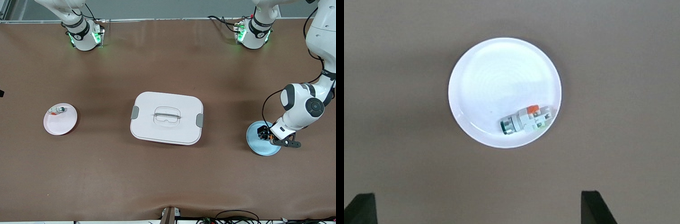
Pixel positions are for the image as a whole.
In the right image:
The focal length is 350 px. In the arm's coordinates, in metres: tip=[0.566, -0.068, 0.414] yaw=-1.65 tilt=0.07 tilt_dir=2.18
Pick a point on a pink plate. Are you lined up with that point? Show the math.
Pink plate: pixel (500, 79)
Where the gripper would land: (507, 67)
Gap right in the picture ≈ -0.011 m
Gap up in the picture ≈ -0.021 m
Picture right, in the arm's axes = (cos(yaw), sin(yaw)) = (cos(-1.65), sin(-1.65)) = (-0.079, -0.997)
Picture up, in the arm's axes = (-sin(yaw), cos(yaw)) = (0.997, -0.079)
Move = gap right * picture right + gap up * picture up = -0.011 * (-0.079, -0.997) + (-0.021) * (0.997, -0.079) = (-0.020, 0.013) m
New position = tip + move = (0.566, -0.068) + (-0.020, 0.013) = (0.546, -0.055) m
Distance to move = sqrt((-0.020)^2 + 0.013^2) = 0.024 m
Lined up (within 0.02 m)? 0.024 >= 0.02, so no
